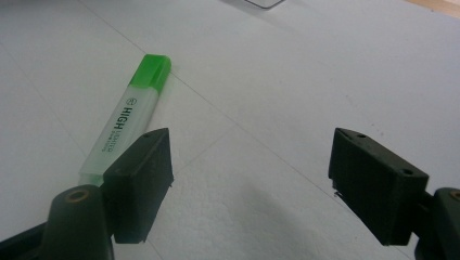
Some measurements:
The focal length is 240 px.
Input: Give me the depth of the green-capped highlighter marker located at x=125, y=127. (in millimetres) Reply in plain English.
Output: The green-capped highlighter marker located at x=125, y=127 is at a depth of 154 mm.
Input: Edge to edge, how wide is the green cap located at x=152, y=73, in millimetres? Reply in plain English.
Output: A grasp on the green cap located at x=152, y=73 requires a jaw opening of about 23 mm.
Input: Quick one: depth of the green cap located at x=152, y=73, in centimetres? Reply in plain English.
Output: The green cap located at x=152, y=73 has a depth from the camera of 18.6 cm.
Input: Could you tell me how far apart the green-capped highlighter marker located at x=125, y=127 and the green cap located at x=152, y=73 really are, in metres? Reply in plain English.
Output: The Euclidean distance from the green-capped highlighter marker located at x=125, y=127 to the green cap located at x=152, y=73 measures 0.055 m.
